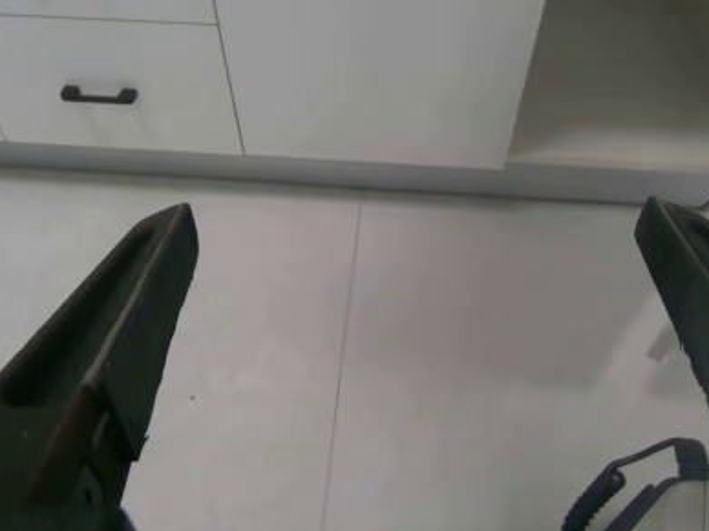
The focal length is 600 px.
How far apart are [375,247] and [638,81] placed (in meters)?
0.525

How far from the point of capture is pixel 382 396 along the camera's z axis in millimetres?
779

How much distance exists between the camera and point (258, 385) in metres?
0.788

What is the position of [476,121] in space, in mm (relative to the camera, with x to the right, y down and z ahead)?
(166, -197, 813)

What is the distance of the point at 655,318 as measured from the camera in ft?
2.776

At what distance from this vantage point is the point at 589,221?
0.954 metres

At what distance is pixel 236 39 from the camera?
735 millimetres

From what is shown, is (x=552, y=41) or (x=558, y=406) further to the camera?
(x=552, y=41)

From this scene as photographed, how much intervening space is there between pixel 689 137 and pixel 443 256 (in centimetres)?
42.3

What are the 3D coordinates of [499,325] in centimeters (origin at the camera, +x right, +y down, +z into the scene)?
(20.4, 8.5, 84.2)

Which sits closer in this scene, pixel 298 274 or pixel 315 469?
pixel 315 469

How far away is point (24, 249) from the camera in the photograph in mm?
923

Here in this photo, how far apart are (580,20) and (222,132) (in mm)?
695

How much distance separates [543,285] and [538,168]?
192 millimetres

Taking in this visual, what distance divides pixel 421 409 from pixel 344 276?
230mm

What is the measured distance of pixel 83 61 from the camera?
2.570 ft

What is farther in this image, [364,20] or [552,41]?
[552,41]

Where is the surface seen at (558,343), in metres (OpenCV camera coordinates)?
(0.281, 0.109, 0.825)

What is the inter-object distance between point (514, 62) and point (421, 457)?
0.499 m

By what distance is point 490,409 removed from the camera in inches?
30.26

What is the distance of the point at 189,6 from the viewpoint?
0.704m
